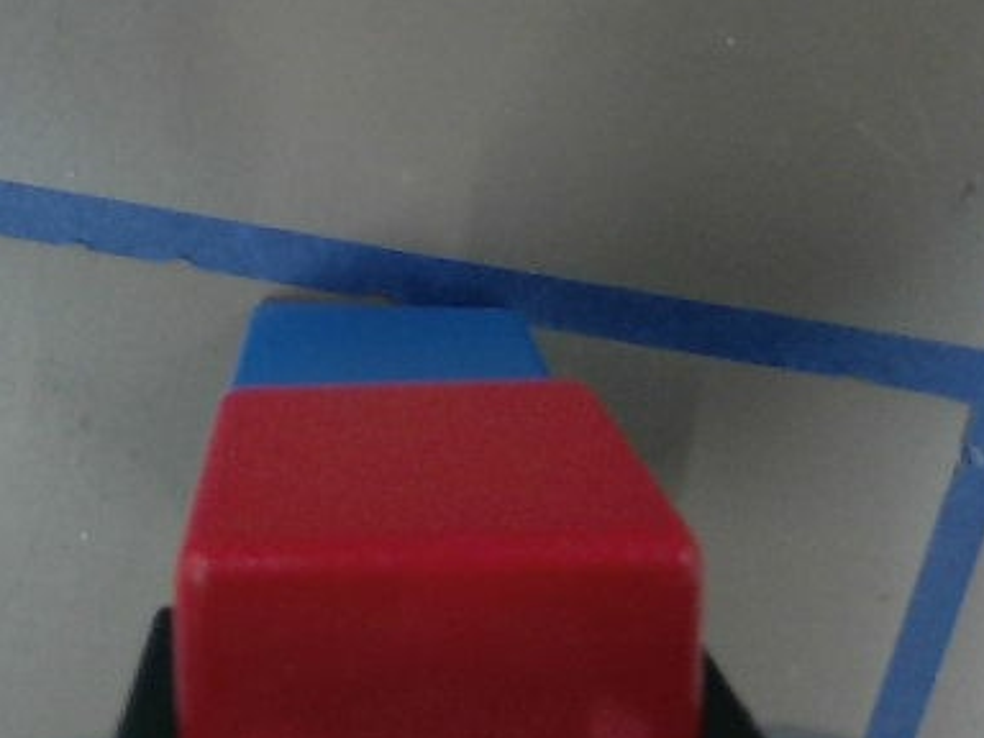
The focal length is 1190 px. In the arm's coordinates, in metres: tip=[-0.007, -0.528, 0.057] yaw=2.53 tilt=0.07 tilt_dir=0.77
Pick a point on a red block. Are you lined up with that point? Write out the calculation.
Red block: pixel (436, 647)
Where the gripper would land: (413, 667)
Gap right in the image ~ 0.000 m
Gap up in the image ~ 0.023 m
Image right, in the arm's axes = (cos(yaw), sin(yaw)) = (cos(2.53), sin(2.53)) = (-0.819, 0.574)
Image up, in the arm's axes = (-sin(yaw), cos(yaw)) = (-0.574, -0.819)
Move = gap right * image right + gap up * image up = 0.000 * (-0.819, 0.574) + 0.023 * (-0.574, -0.819) = (-0.013, -0.019) m
Goal = tip + move = (-0.007, -0.528) + (-0.013, -0.019) = (-0.020, -0.547) m
Distance to move = sqrt((-0.013)**2 + (-0.019)**2) = 0.023 m
Lined up (within 0.02 m)? 0.023 >= 0.02, so no
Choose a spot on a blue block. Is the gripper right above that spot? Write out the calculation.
Blue block: pixel (301, 342)
Where the gripper would land: (413, 667)
Gap right in the image ~ -0.016 m
Gap up in the image ~ 0.034 m
Image right, in the arm's axes = (cos(yaw), sin(yaw)) = (cos(2.53), sin(2.53)) = (-0.819, 0.574)
Image up, in the arm's axes = (-sin(yaw), cos(yaw)) = (-0.574, -0.819)
Move = gap right * image right + gap up * image up = -0.016 * (-0.819, 0.574) + 0.034 * (-0.574, -0.819) = (-0.006, -0.037) m
Goal = tip + move = (-0.007, -0.528) + (-0.006, -0.037) = (-0.013, -0.565) m
Distance to move = sqrt((-0.006)**2 + (-0.037)**2) = 0.037 m
Lined up (within 0.02 m)? 0.037 >= 0.02, so no
